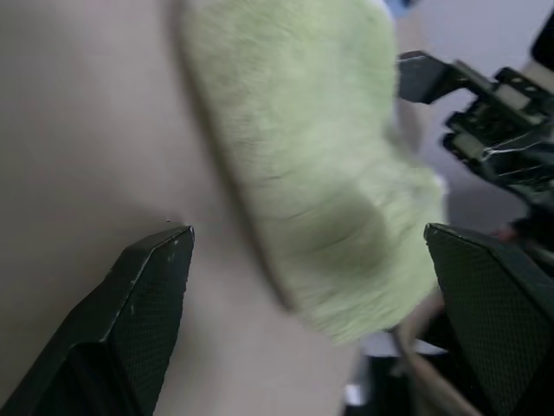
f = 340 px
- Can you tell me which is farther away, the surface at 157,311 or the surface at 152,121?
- The surface at 152,121.
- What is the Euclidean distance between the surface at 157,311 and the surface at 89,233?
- 25 mm.
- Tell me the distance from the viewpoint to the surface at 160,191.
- 96 mm.
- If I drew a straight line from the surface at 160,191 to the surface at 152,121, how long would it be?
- 20 mm.
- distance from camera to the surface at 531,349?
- 59 mm.
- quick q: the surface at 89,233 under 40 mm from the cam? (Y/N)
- N.
